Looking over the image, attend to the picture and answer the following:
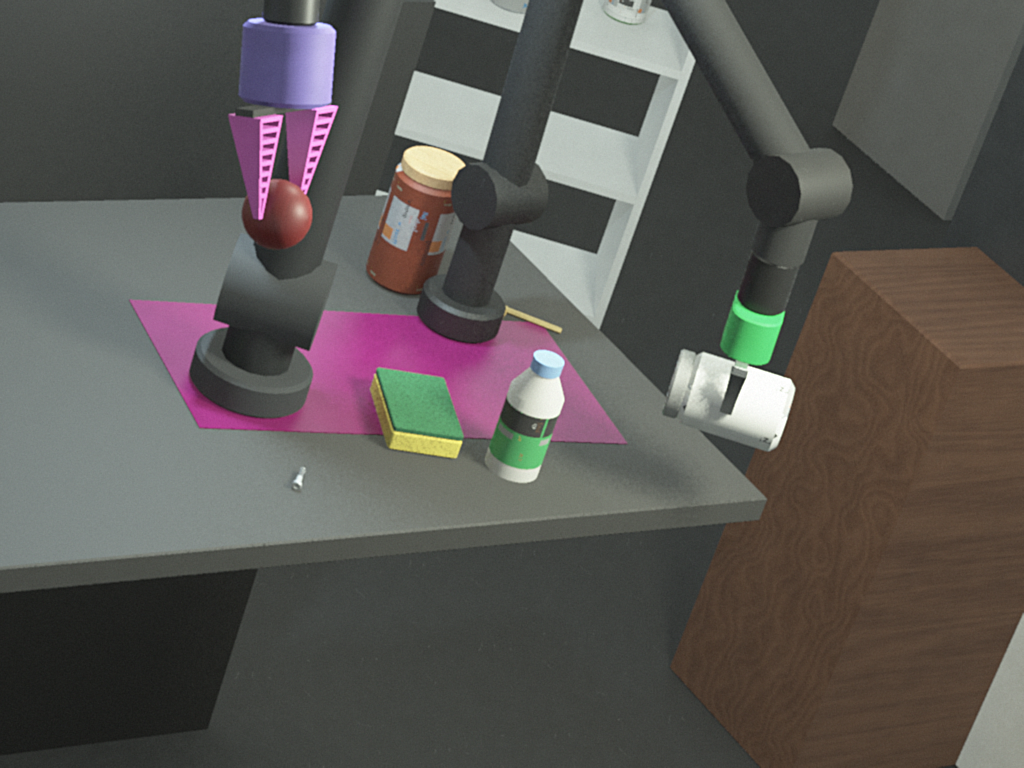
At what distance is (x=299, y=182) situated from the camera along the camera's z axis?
8.969 feet

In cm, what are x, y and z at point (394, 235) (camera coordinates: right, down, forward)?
(-12.1, -15.3, 346.2)

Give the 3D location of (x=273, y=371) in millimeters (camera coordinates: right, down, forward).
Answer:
(-227, -12, 3192)

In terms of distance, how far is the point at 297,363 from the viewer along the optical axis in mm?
3230

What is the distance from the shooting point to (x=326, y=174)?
3.100 m

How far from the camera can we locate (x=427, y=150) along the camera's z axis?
3472 mm

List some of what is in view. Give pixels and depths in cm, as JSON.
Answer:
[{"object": "ball", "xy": [279, 216], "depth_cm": 268.5}, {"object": "jar", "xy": [707, 396], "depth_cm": 318.2}]

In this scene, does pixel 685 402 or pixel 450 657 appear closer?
pixel 685 402

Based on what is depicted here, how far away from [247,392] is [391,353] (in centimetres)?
24.7

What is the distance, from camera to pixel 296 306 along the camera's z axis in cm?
314.0

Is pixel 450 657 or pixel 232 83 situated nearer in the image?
pixel 232 83

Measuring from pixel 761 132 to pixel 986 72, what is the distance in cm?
322.7

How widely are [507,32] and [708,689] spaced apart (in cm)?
218.8

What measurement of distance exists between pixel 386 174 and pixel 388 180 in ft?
0.071

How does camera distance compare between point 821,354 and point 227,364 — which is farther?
point 821,354

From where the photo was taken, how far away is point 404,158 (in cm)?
344.4

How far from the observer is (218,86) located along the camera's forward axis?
3693 millimetres

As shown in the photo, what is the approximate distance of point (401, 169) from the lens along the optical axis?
3453 mm
